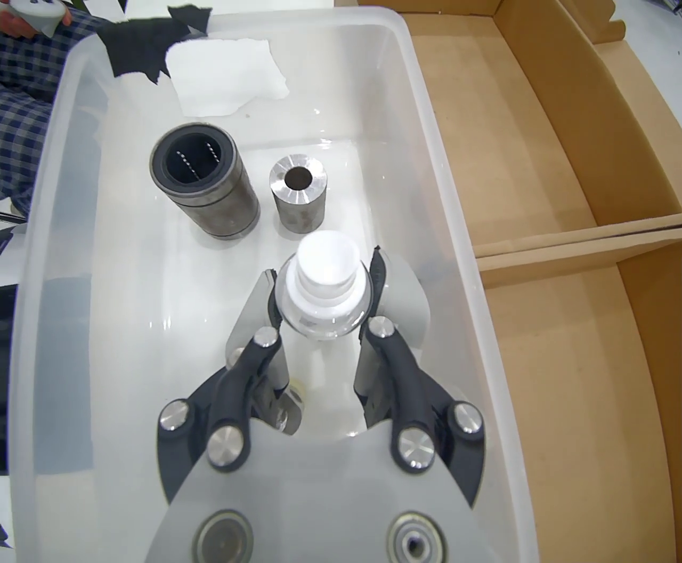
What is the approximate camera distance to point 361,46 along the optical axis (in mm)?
157

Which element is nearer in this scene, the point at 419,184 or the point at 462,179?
the point at 419,184

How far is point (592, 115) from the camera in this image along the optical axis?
0.685 ft

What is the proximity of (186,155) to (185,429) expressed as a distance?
164 millimetres

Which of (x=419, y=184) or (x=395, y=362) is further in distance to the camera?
(x=419, y=184)

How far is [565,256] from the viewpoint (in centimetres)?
14.4

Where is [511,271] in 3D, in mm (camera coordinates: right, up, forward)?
(116, 0, 156)

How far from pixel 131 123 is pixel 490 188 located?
300 millimetres

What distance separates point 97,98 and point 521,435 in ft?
1.205

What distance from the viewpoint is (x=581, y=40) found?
0.202 meters

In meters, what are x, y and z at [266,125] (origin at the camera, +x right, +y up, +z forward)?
(-0.052, 0.122, 0.208)

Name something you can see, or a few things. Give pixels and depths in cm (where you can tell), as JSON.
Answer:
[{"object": "large dark cylinder", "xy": [201, 181]}, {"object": "small steel bushing", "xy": [297, 195], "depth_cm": 16.5}, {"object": "white paper scrap", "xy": [224, 74], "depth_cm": 16.4}]

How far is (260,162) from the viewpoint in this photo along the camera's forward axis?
0.226 metres

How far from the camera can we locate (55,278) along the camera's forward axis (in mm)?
109

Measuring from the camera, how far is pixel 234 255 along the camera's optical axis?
207mm

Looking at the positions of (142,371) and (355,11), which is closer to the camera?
(355,11)

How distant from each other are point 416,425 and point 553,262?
0.153m

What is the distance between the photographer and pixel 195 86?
0.553 ft
